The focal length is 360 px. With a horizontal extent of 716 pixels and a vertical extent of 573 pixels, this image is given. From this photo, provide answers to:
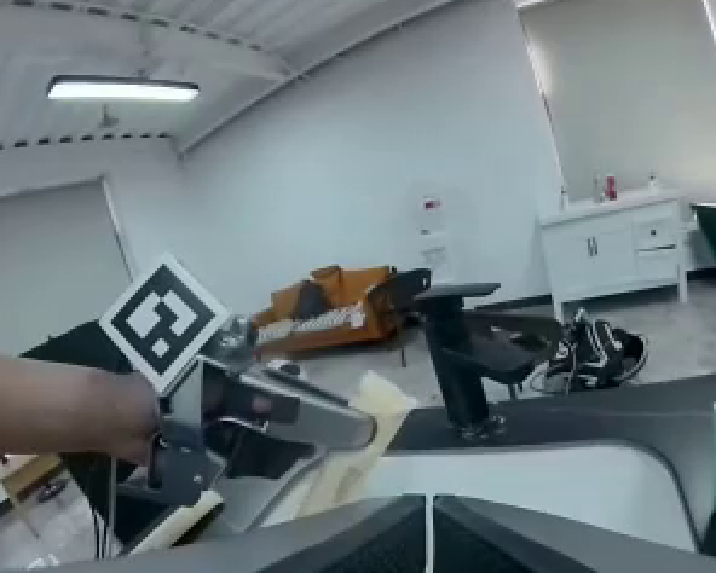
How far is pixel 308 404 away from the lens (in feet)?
0.787

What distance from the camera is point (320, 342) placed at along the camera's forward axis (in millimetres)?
3327

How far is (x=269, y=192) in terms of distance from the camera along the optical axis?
152.53 inches

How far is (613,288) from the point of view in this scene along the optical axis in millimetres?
2159

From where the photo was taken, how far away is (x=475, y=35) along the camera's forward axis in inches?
102.19

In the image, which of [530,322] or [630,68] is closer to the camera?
[530,322]

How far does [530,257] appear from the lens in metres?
2.790

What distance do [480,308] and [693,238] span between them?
1.854 m

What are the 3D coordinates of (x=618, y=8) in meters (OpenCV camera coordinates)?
(1.904, -2.284, 2.059)

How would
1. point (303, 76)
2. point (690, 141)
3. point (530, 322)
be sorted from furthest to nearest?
point (303, 76) → point (690, 141) → point (530, 322)

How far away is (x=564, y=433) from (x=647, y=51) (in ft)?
10.813

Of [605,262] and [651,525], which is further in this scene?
[605,262]

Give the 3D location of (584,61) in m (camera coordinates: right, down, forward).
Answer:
(1.681, -1.835, 2.300)

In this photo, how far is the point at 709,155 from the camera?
1986mm

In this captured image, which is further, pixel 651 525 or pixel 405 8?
pixel 405 8

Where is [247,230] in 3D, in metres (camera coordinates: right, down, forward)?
(-1.231, -0.620, 4.131)

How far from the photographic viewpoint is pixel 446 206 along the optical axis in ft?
9.993

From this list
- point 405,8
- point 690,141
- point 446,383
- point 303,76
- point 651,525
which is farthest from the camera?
point 303,76

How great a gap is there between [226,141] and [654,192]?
416.1 cm

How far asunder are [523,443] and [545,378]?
5.016ft

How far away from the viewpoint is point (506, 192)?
2.779 meters

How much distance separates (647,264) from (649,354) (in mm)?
811

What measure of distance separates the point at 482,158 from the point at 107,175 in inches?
149.84
